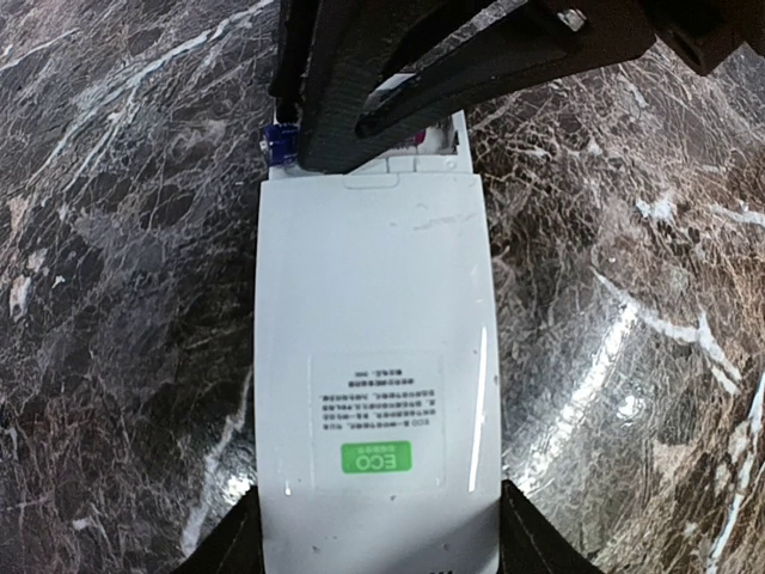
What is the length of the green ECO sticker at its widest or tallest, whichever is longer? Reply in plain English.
Measured along its longest side, the green ECO sticker is about 1.5 centimetres.
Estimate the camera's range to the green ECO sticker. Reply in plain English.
The green ECO sticker appears at a camera distance of 8.2 centimetres.
